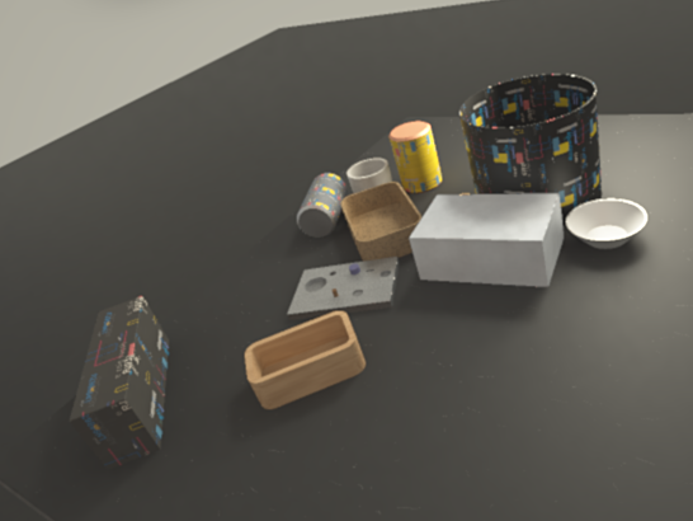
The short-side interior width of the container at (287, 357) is 61 millimetres.
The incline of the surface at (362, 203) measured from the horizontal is 90 degrees.
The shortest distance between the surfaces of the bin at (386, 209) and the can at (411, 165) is 33 millimetres.
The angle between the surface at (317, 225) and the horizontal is 90 degrees.
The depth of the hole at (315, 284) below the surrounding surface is 9 millimetres.
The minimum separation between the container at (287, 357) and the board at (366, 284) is 50 millimetres.
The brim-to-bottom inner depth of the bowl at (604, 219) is 29 millimetres.
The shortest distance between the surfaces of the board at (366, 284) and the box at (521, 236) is 36 millimetres.
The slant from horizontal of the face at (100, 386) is 0 degrees.
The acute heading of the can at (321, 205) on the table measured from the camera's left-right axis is 80 degrees.
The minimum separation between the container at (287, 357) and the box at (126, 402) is 122 millimetres.
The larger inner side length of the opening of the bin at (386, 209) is 164 millimetres.
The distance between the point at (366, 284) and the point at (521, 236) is 234 millimetres.
